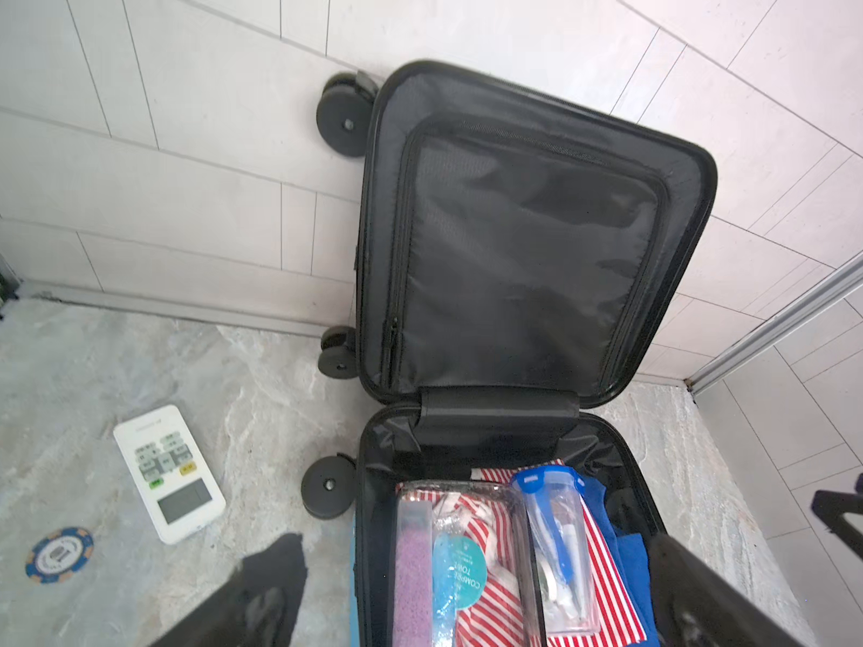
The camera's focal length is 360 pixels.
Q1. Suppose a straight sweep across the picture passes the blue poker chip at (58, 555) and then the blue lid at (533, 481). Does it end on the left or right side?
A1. right

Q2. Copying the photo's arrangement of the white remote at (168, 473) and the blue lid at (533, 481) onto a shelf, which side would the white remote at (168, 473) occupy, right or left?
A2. left

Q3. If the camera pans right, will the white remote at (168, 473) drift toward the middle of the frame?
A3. no

